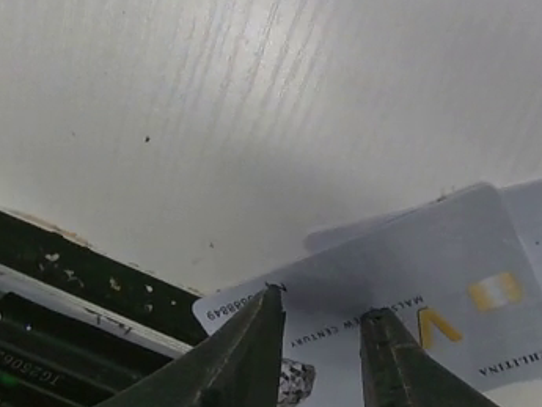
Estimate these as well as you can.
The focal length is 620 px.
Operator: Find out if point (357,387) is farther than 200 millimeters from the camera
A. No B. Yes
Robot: A.
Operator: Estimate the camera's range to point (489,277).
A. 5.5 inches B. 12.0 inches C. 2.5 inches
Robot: A.
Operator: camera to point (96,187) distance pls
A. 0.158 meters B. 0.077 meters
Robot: A.
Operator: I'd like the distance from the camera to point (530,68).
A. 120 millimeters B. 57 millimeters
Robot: A.
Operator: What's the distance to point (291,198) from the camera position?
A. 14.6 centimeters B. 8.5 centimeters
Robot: A.
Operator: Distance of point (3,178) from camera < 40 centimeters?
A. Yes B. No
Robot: A.
